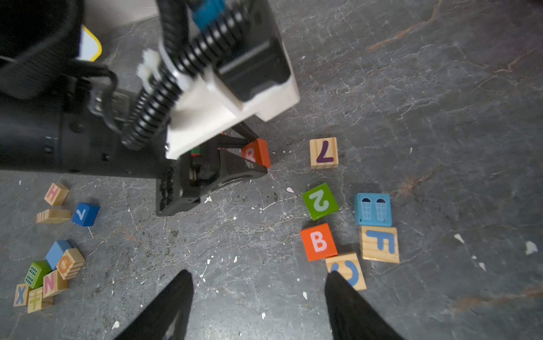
To fit around the green block at x=319, y=200, the fingers should spread 30 millimetres.
The distance between the lens and the blue cube at x=372, y=204 is 186 millimetres.
